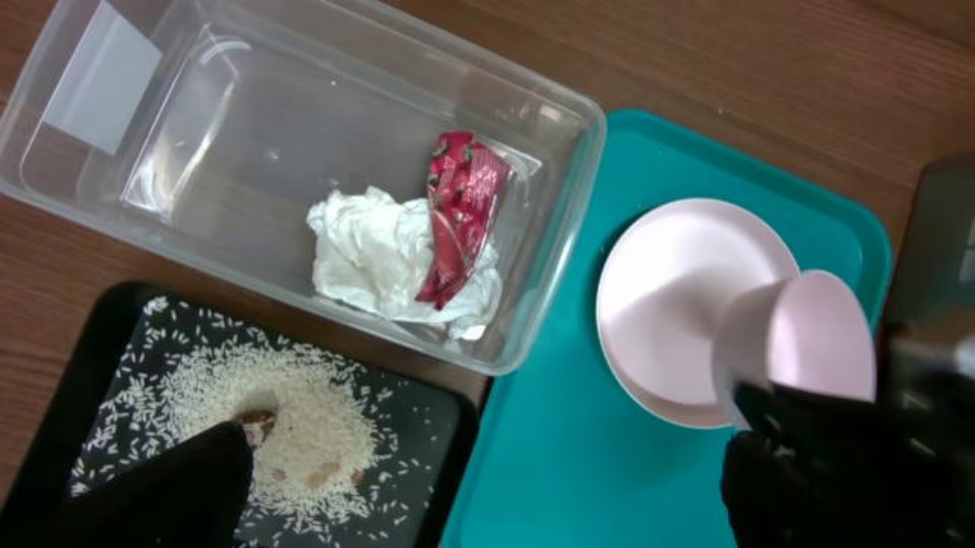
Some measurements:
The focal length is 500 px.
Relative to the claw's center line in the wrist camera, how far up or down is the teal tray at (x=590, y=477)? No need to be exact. 25cm down
